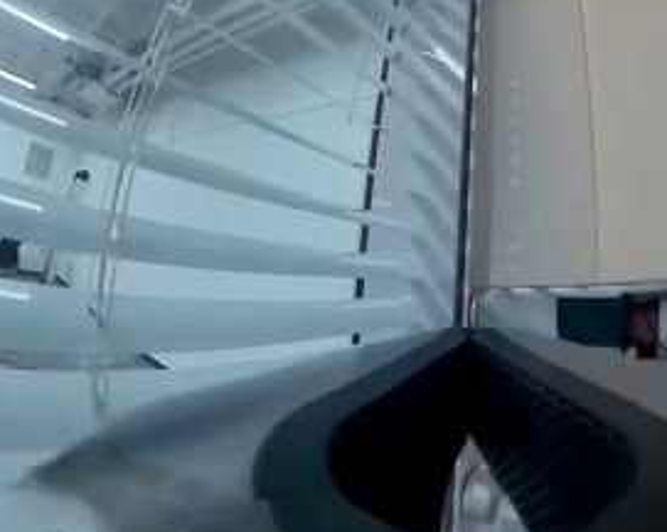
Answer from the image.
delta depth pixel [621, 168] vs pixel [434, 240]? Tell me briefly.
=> Looks like 37.7 inches.
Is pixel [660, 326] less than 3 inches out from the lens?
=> no
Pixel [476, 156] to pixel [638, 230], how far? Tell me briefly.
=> About 56.2 inches.
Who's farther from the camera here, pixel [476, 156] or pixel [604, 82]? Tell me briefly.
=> Pixel [604, 82] lies farther out.
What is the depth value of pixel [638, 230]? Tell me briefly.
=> Somewhere near 44.5 inches.
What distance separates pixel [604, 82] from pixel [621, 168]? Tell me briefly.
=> roughly 16.5 inches
